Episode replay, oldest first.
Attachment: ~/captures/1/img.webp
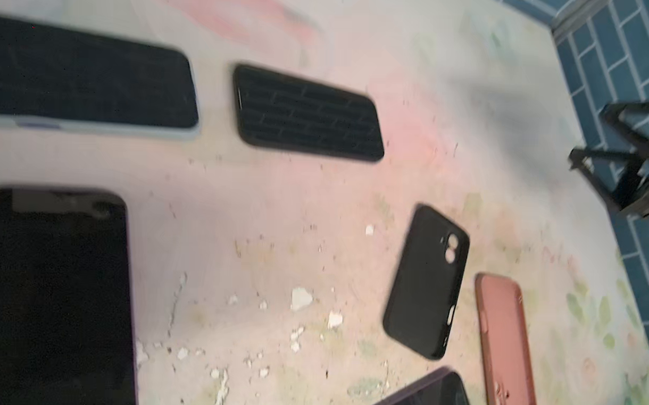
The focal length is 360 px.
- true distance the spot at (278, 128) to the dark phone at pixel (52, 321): 0.210 metres
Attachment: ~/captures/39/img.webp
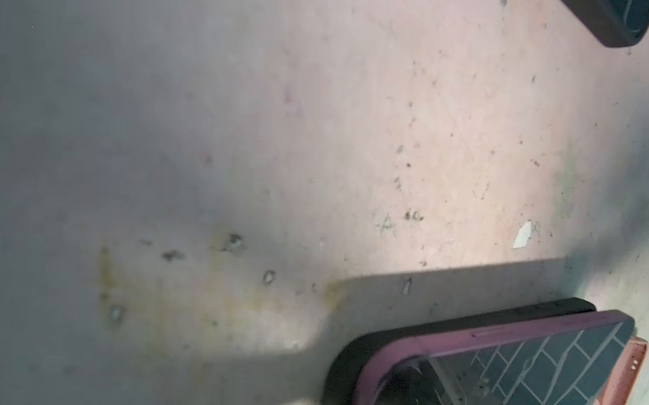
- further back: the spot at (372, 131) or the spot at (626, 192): the spot at (626, 192)
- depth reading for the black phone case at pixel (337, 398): 0.089 metres
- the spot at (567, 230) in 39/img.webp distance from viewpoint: 0.148 metres
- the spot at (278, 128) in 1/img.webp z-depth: 0.344 metres
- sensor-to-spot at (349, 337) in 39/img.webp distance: 0.095 metres
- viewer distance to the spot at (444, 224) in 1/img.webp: 0.403 metres
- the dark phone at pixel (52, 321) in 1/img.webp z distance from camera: 0.227 metres
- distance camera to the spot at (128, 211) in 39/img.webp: 0.067 metres
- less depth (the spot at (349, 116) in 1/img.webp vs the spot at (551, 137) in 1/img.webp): the spot at (349, 116) in 1/img.webp
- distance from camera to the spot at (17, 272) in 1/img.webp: 0.230 metres
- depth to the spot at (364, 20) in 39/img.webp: 0.083 metres
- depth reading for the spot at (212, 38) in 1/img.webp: 0.360 metres
